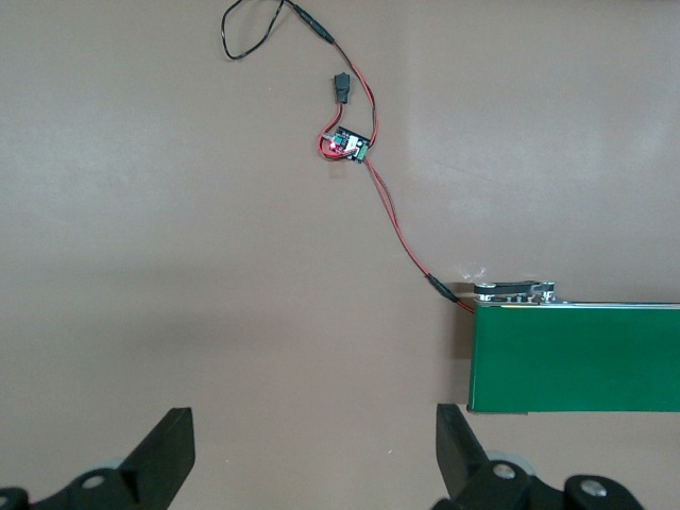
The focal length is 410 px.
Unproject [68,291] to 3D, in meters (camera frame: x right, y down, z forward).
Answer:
(-0.394, 0.046, 0.586)

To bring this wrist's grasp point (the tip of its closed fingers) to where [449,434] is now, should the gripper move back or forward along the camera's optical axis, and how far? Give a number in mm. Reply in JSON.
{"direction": "back", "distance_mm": 35}

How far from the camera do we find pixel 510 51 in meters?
0.568

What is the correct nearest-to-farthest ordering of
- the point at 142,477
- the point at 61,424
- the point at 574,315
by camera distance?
the point at 142,477, the point at 574,315, the point at 61,424

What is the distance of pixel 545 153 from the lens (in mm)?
588

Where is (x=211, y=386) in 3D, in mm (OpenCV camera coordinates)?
(-196, 189, 612)

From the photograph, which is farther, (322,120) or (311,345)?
(311,345)

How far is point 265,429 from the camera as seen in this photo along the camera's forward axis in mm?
624

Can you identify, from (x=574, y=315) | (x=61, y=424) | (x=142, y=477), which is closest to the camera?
(x=142, y=477)

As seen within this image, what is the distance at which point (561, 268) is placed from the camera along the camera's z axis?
61.1 centimetres

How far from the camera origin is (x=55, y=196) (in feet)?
1.866

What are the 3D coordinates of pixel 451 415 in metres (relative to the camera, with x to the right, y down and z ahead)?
(0.036, 0.052, 0.137)

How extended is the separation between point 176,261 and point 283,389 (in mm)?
244

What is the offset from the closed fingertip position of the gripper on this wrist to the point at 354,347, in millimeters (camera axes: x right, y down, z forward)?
(27, 69, 449)

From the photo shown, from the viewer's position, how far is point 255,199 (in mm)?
581

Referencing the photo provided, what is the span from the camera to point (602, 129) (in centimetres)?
58.7

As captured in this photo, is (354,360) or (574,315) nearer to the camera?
(574,315)

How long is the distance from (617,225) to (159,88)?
68.4 cm

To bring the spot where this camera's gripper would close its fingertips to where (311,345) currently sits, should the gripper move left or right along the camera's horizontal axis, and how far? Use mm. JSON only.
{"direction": "left", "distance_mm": 36}

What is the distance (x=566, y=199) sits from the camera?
1.961ft

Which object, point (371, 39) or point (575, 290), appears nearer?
point (371, 39)

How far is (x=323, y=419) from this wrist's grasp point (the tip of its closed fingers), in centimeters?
49.6

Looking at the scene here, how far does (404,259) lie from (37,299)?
530 millimetres

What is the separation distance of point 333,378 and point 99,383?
34.6 cm

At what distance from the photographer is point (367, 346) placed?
61.4 cm

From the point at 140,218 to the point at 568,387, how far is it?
63.8 cm

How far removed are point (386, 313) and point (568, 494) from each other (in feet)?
1.680
